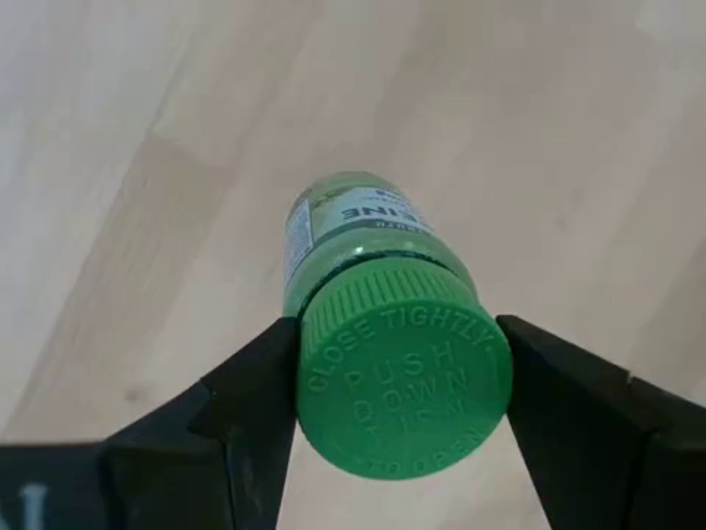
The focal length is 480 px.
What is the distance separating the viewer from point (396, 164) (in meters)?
0.235

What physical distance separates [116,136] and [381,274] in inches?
7.31

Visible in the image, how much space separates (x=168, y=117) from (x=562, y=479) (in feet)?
0.712

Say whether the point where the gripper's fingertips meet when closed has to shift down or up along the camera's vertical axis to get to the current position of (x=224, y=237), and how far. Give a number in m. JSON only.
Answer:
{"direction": "up", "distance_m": 0.032}

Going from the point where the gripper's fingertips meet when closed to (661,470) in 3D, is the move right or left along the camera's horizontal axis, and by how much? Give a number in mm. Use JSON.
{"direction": "right", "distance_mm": 27}

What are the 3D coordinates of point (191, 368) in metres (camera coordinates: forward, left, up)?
(0.238, 0.081, -0.052)

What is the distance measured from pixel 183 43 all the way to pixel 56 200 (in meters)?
0.096

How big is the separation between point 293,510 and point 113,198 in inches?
7.26

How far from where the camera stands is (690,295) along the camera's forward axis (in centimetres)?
25.8

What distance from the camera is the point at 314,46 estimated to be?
22.5 cm

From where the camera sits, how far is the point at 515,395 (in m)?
0.093

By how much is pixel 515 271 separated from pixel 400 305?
0.181 m

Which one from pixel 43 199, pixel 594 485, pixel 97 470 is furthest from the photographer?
pixel 43 199

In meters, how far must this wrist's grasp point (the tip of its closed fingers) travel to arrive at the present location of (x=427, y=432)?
0.022

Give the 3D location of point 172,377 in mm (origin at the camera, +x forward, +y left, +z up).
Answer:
(237, 91, -57)

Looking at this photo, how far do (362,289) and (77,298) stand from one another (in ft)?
0.641

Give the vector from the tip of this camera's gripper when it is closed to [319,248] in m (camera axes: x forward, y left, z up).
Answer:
(0.002, 0.017, 0.022)

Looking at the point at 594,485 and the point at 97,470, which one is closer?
the point at 97,470

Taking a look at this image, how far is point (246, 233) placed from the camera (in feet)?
0.765

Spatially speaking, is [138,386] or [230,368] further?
[138,386]

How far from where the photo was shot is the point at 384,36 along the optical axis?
0.227m

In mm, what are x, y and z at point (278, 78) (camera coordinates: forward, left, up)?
(225, 36, 89)

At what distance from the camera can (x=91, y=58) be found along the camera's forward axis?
0.710 ft

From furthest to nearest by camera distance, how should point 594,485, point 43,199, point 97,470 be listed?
point 43,199, point 594,485, point 97,470

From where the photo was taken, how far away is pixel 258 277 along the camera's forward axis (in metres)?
0.236

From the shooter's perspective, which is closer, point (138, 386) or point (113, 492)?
point (113, 492)

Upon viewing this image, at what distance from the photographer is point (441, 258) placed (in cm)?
10.4
